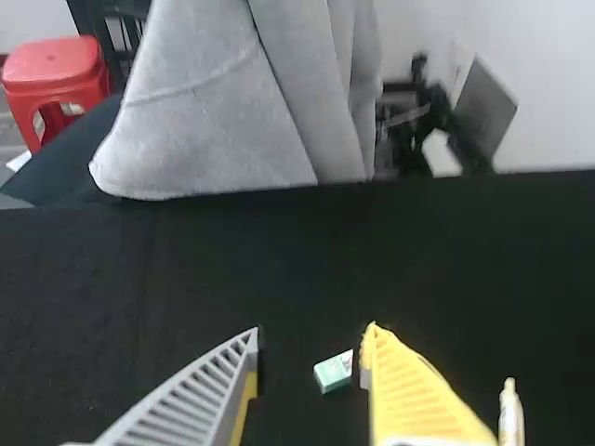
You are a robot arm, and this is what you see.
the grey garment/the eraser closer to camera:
the eraser
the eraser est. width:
1 inch
